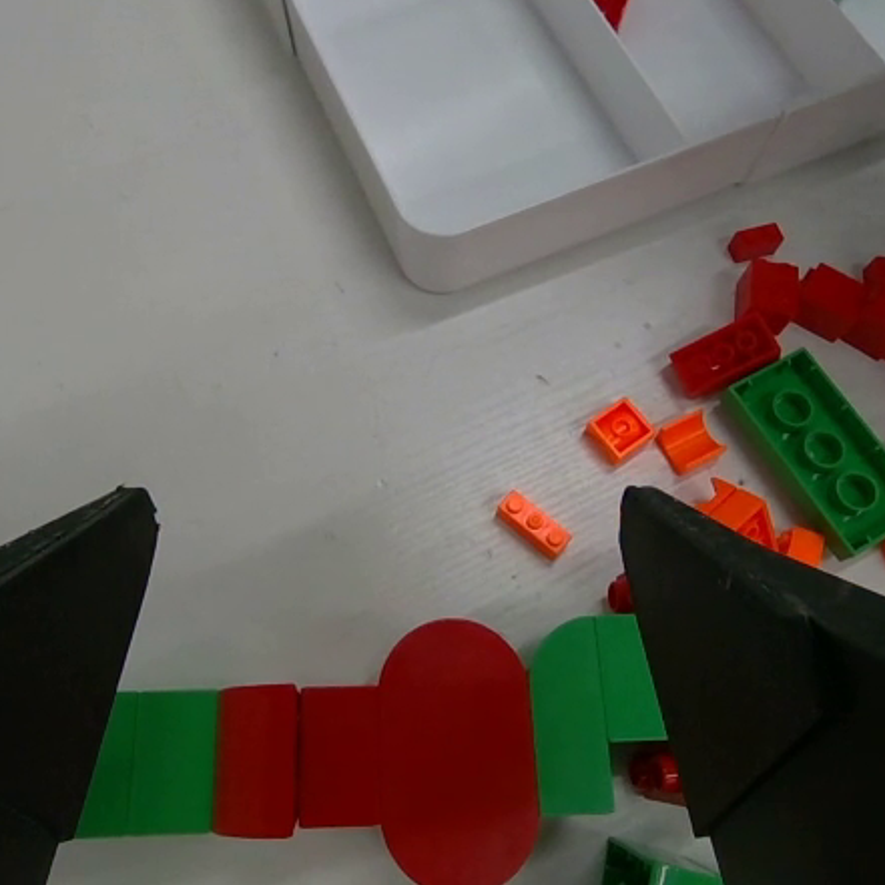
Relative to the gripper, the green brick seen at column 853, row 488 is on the right.
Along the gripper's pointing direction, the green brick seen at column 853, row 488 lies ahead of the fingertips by 5.7 centimetres.
